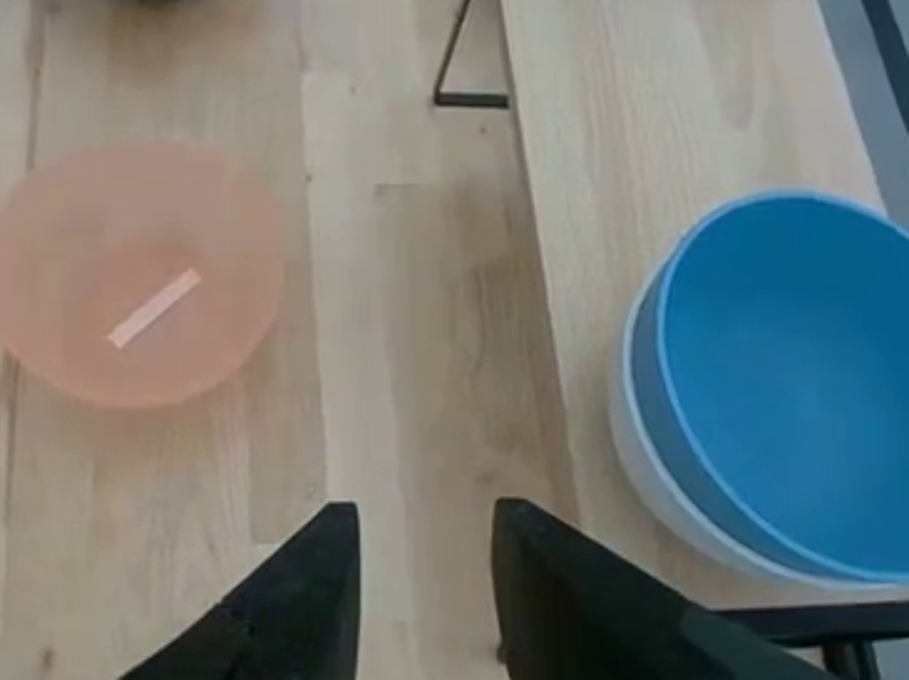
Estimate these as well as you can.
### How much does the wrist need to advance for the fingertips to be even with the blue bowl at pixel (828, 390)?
about 22.7 centimetres

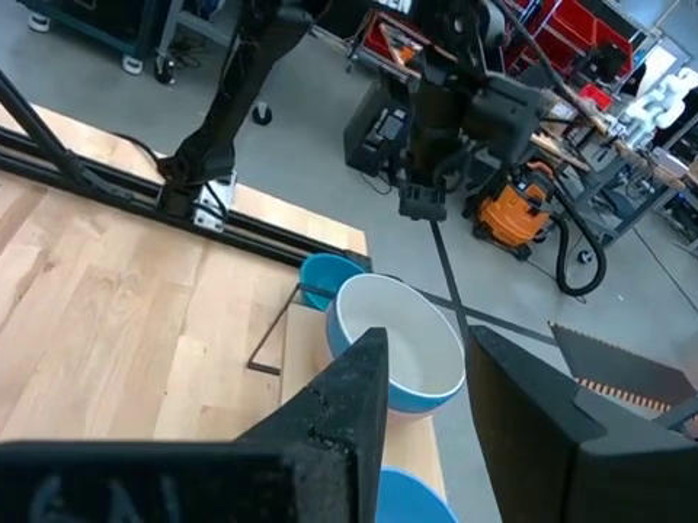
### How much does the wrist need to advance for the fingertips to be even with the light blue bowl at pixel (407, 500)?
about 21.1 centimetres

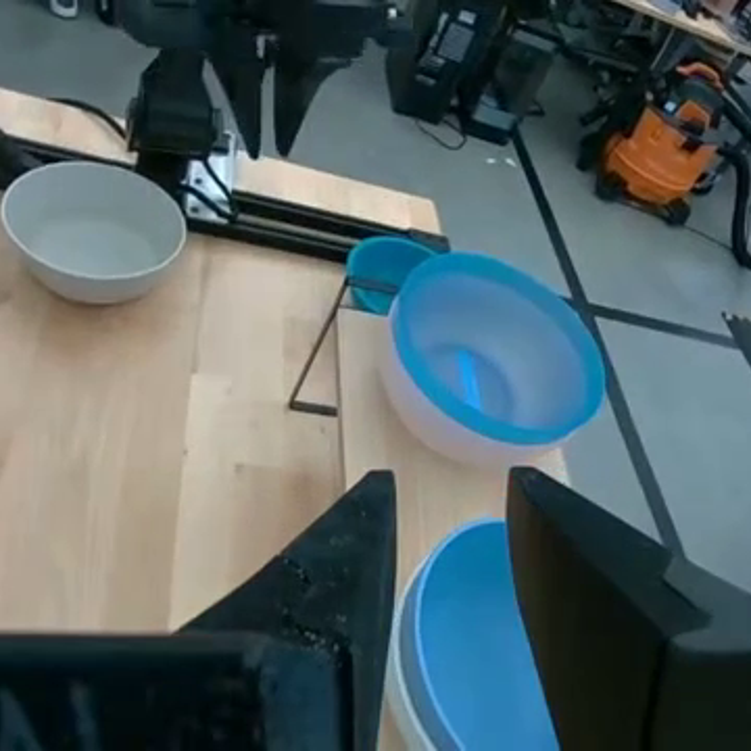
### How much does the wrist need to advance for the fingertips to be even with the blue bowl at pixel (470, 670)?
about 21.3 centimetres

